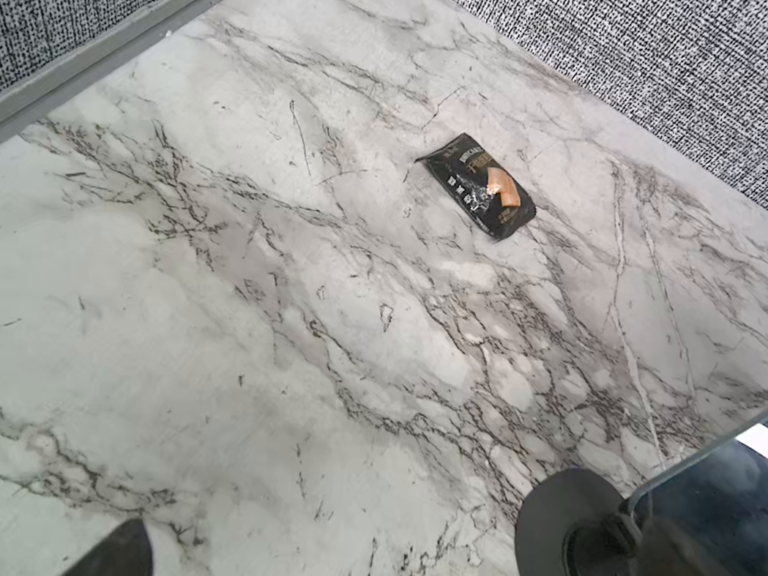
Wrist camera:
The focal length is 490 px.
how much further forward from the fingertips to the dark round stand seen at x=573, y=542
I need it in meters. around 0.093 meters
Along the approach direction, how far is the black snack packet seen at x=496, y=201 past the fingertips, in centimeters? around 24.0 centimeters
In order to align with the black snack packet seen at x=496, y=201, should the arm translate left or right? right
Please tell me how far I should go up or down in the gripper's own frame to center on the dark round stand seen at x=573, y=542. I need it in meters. 0.133 meters down
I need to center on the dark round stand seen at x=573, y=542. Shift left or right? right
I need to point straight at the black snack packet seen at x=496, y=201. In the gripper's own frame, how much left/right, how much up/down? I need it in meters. 0.071 meters to the right, then 0.024 meters down
